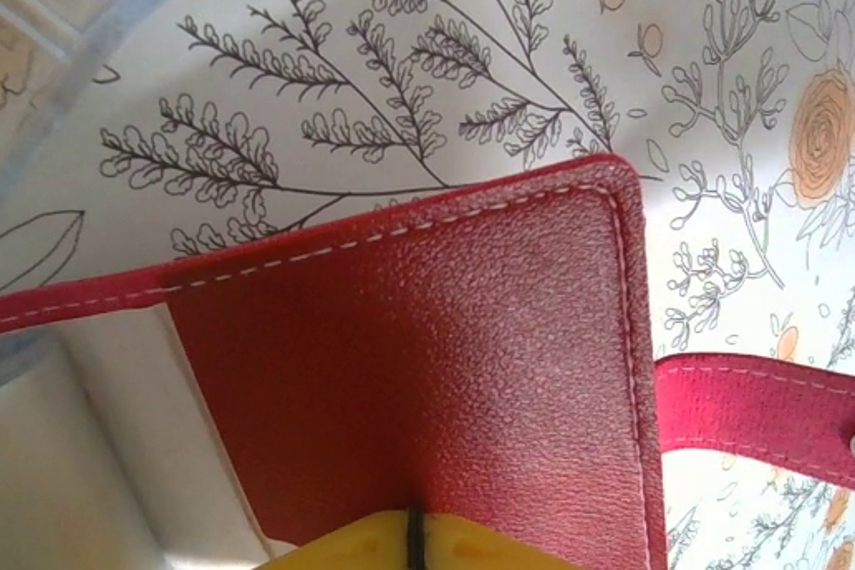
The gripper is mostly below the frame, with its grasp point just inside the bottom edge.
In the wrist camera view, aligning the jaws with the red card holder at x=439, y=353 takes a move of 0.00 meters to the right and 0.03 meters up.
